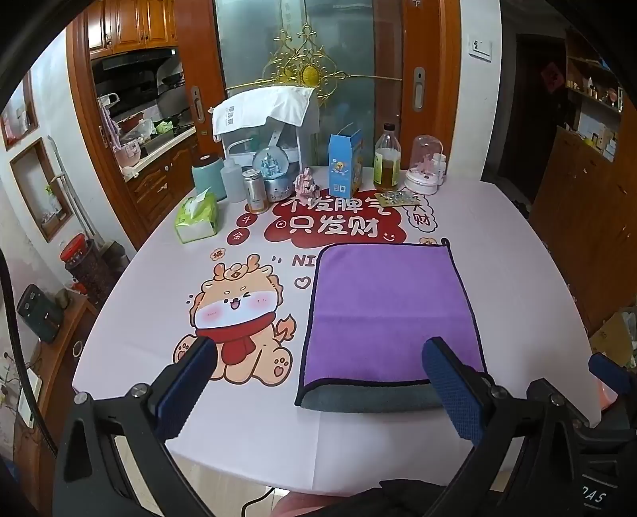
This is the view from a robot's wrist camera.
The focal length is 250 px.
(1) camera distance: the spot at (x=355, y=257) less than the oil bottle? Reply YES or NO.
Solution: YES.
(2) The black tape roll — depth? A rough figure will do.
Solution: No black tape roll in view.
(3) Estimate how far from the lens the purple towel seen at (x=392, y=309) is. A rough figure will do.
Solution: 0.40 metres.
